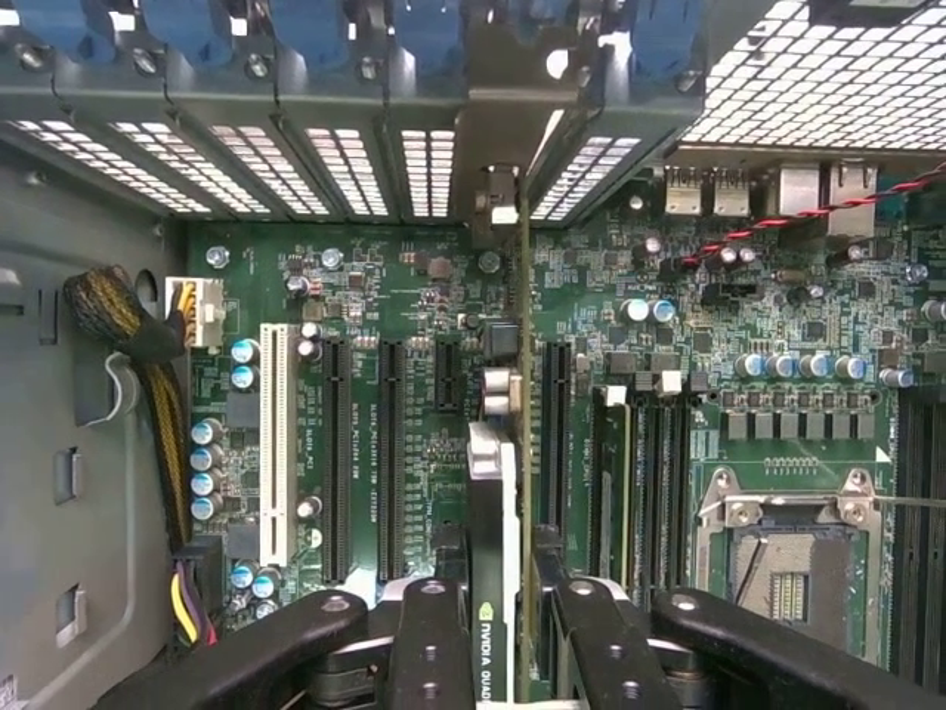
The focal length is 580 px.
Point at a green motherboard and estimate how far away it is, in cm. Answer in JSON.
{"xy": [429, 296], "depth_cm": 22.0}
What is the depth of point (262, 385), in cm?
20.6
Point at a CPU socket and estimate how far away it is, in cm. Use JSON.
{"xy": [784, 556], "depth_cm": 22.8}
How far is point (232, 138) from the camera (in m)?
0.130
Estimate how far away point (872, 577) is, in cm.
23.1
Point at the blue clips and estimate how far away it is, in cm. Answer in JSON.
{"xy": [311, 31], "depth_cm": 9.9}
